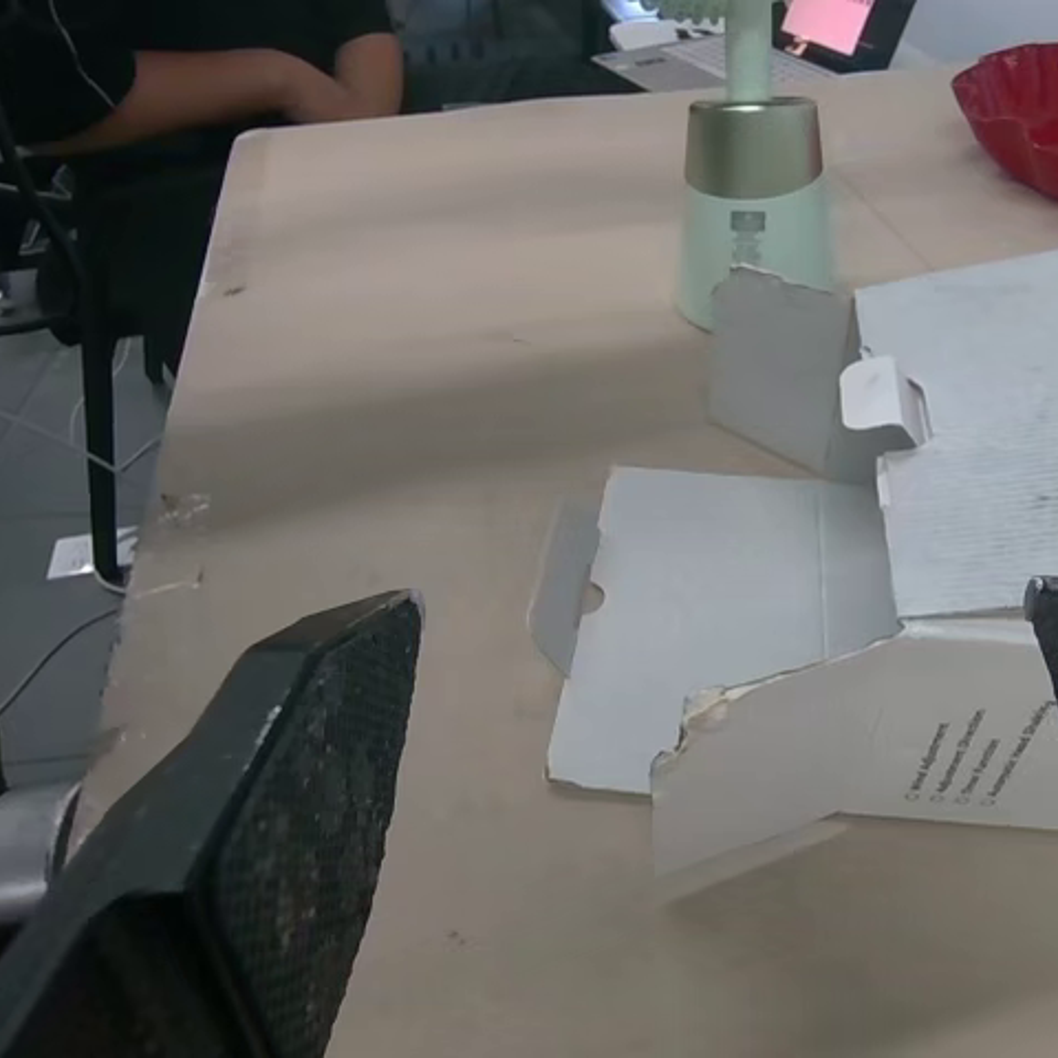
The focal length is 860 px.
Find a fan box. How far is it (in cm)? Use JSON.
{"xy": [715, 583], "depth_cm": 31.1}
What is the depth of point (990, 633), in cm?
18.9
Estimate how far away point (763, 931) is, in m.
0.223
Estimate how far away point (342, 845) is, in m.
0.075
